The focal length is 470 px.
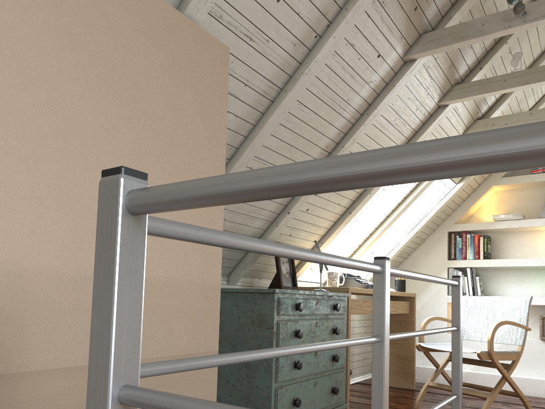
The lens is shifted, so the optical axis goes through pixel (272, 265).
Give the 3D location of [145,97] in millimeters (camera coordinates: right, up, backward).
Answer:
(-341, 450, -1258)

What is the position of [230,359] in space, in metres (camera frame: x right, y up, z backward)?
(-0.06, -0.13, -0.66)

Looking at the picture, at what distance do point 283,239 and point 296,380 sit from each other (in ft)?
2.95

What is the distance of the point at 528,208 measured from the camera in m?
4.14

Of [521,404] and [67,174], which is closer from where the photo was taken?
[67,174]

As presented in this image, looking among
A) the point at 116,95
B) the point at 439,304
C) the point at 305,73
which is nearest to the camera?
the point at 116,95

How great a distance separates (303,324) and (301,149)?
2.86 ft

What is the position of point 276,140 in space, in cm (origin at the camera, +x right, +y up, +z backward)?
(2, 57, -214)

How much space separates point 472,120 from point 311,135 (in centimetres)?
150

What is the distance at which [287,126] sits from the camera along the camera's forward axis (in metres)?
2.11

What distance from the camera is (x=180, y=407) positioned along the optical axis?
0.36 m

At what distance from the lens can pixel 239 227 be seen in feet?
8.14

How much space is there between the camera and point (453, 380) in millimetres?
1755

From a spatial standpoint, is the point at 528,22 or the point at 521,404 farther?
the point at 521,404

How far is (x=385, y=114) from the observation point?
249 centimetres

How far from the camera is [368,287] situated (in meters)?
3.21

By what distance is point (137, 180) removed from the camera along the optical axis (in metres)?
0.42

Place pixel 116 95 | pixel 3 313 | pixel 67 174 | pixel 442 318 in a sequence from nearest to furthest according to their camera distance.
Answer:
pixel 3 313, pixel 67 174, pixel 116 95, pixel 442 318

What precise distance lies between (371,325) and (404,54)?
9.37 feet

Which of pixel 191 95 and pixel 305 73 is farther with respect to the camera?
pixel 305 73

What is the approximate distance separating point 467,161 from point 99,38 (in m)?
1.15

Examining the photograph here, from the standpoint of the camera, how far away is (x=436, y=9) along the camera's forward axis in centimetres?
211

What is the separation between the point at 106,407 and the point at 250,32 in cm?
156
